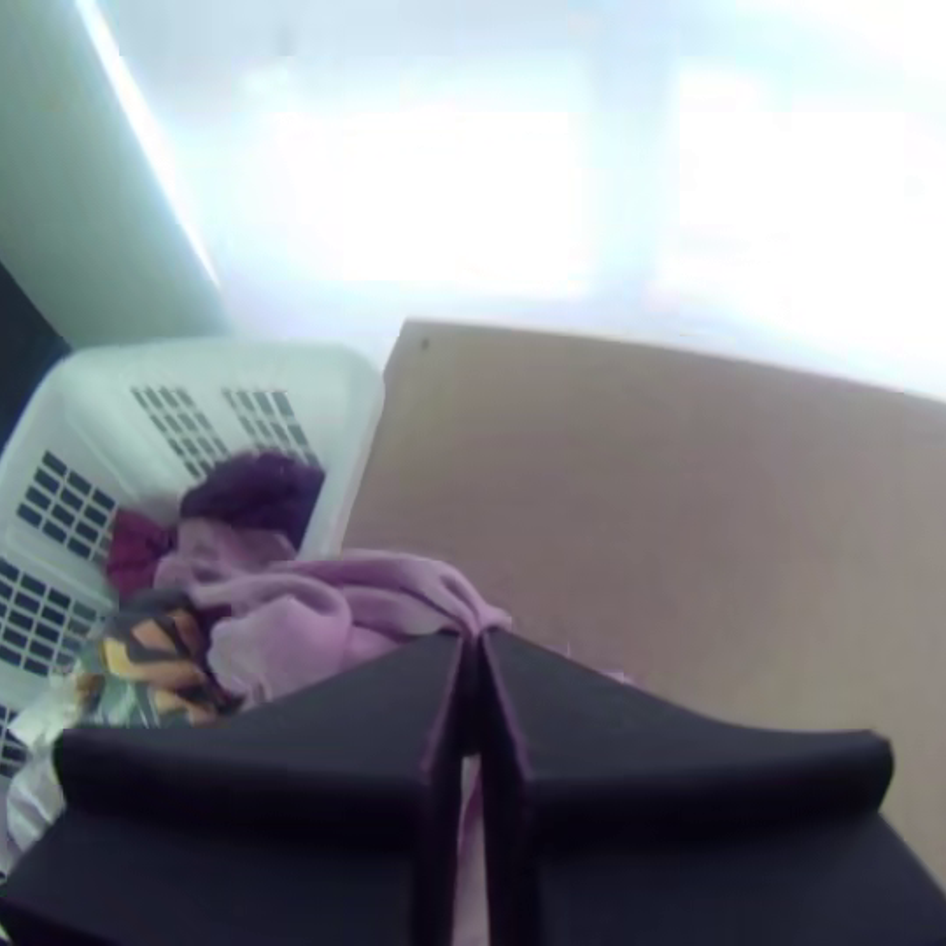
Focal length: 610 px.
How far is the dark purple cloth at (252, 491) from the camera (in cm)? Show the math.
Actual size ~ 7.4 cm
Endpoints: (243, 528), (262, 453)
Size in the image = sqrt((262 - 243)**2 + (528 - 453)**2) = 77 px
Distance from the camera = focal length * actual size / size in the image = 610 * 7.4 / 77 = 58.6 cm
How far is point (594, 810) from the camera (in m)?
0.039
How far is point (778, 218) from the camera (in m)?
0.522
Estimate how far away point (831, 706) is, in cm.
29.0
